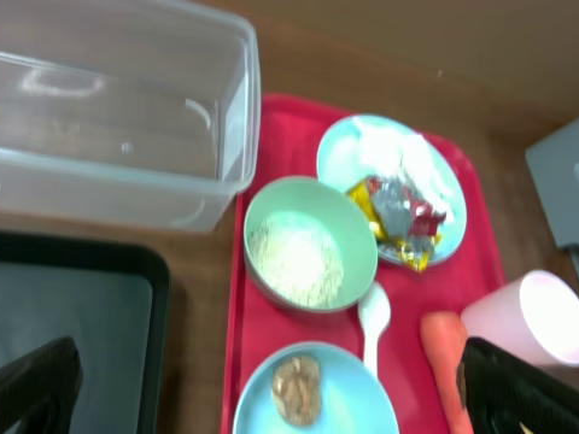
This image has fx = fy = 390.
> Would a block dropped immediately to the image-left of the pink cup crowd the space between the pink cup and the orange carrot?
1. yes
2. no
1
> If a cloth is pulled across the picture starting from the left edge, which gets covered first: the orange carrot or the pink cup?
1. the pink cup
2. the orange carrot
2
